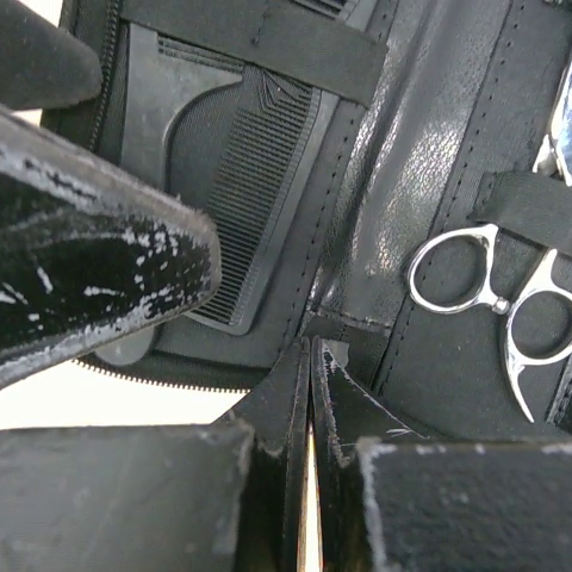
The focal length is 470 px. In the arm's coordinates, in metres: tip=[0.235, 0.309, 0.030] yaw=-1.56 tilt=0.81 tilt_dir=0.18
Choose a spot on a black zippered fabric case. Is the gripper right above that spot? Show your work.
Black zippered fabric case: pixel (325, 166)
Going straight down, the gripper lands at: (316, 344)
Offset right in the image ~ 0.005 m
Offset up in the image ~ 0.058 m
Image right, in the arm's axes = (cos(yaw), sin(yaw)) = (cos(-1.56), sin(-1.56)) = (0.011, -1.000)
Image up, in the arm's axes = (-sin(yaw), cos(yaw)) = (1.000, 0.011)
Move = offset right * image right + offset up * image up = 0.005 * (0.011, -1.000) + 0.058 * (1.000, 0.011) = (0.058, -0.004) m
Goal = tip + move = (0.235, 0.309) + (0.058, -0.004) = (0.293, 0.305) m
Length of the move = sqrt(0.058**2 + (-0.004)**2) = 0.058 m
Lined up (within 0.02 m)? 0.058 >= 0.02, so no
